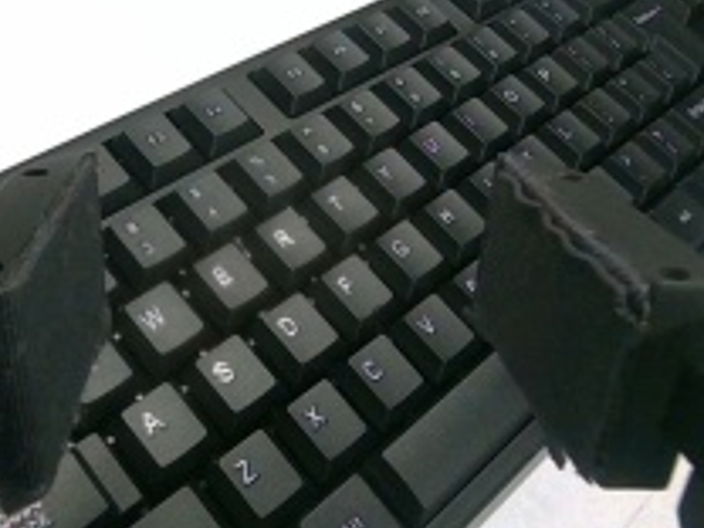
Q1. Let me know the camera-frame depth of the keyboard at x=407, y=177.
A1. 19.7 centimetres

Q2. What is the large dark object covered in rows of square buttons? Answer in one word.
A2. Keyboard

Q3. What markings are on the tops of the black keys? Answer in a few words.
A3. Light-coloured letters and symbols

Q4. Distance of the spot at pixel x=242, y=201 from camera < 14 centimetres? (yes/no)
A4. no

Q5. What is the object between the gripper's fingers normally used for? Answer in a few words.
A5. Typing on a computer

